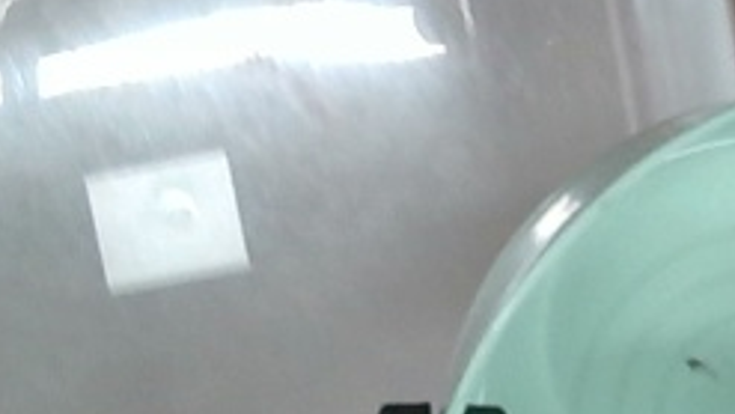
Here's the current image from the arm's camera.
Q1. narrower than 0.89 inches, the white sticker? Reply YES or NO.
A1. NO

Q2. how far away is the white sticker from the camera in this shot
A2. about 14.0 inches

